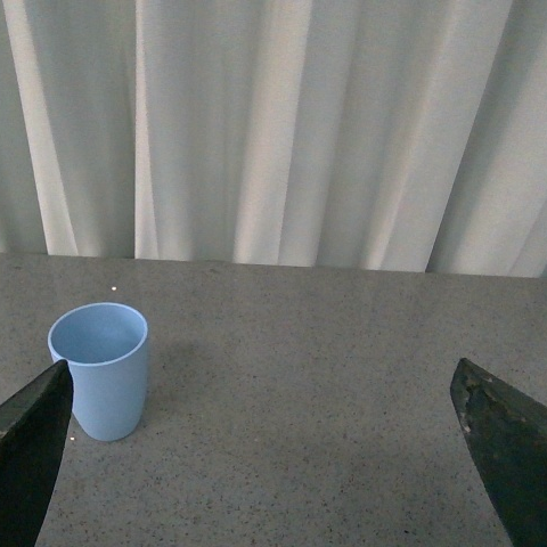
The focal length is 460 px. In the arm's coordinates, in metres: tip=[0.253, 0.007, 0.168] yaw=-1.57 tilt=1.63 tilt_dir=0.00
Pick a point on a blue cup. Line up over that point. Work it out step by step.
Blue cup: at (99, 369)
Spot straight below the gripper: below the image
Gap right in the image ≈ -0.091 m
Gap up in the image ≈ 0.193 m
Image right, in the arm's axes = (cos(yaw), sin(yaw)) = (cos(-1.57), sin(-1.57)) = (0.001, -1.000)
Image up, in the arm's axes = (-sin(yaw), cos(yaw)) = (1.000, 0.001)
Move = gap right × image right + gap up × image up = -0.091 × (0.001, -1.000) + 0.193 × (1.000, 0.001) = (0.193, 0.091) m
Goal = tip + move = (0.253, 0.007) + (0.193, 0.091) = (0.446, 0.098) m
Length of the move = √(0.193² + 0.091²) = 0.213 m
Already lined up (within 0.02 m)? 0.213 ≥ 0.02, so no
